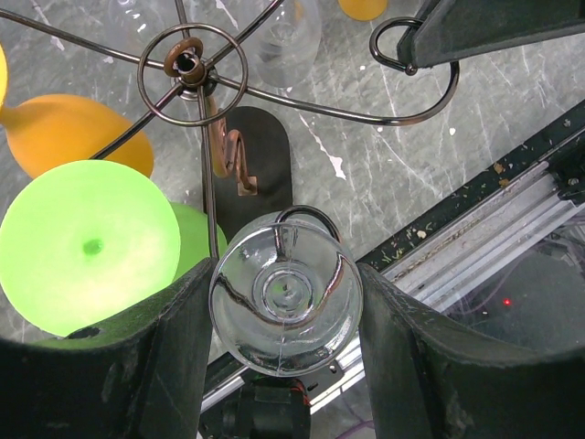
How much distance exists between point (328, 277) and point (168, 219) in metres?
0.074

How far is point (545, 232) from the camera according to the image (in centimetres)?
51.1

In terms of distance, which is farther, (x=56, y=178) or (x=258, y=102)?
(x=258, y=102)

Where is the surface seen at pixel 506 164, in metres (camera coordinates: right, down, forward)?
(0.324, -0.087, 0.535)

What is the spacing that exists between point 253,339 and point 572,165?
0.574 meters

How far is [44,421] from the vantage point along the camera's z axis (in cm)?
4.8

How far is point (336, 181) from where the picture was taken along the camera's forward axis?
1.654 ft

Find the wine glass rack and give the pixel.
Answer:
(186, 61)

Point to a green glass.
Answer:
(87,242)

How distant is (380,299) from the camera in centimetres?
11.2

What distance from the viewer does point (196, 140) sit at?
1.640ft

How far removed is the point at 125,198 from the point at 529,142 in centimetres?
59.1

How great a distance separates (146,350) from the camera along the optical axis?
0.251 ft

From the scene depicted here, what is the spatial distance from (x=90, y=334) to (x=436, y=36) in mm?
173

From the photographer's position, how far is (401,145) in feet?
1.680

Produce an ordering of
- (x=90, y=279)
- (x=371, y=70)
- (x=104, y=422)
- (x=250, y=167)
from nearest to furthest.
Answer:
(x=104, y=422) < (x=90, y=279) < (x=250, y=167) < (x=371, y=70)

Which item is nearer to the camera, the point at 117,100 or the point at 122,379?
the point at 122,379

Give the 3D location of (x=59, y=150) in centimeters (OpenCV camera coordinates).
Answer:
(-15.1, -4.6, 23.0)

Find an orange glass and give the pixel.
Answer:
(64,133)

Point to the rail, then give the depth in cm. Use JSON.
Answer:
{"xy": [475, 248], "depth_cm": 50.5}

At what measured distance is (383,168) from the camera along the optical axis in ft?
1.669
